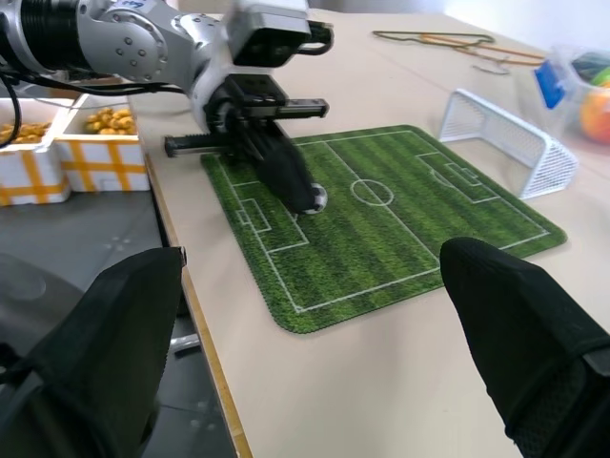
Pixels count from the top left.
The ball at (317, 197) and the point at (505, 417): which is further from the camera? the ball at (317, 197)
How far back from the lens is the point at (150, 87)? approx. 356 millimetres
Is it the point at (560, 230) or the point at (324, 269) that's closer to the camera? the point at (324, 269)
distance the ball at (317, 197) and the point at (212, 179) approx. 96 millimetres
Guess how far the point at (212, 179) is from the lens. approx. 294 millimetres
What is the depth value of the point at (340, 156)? approx. 342 millimetres
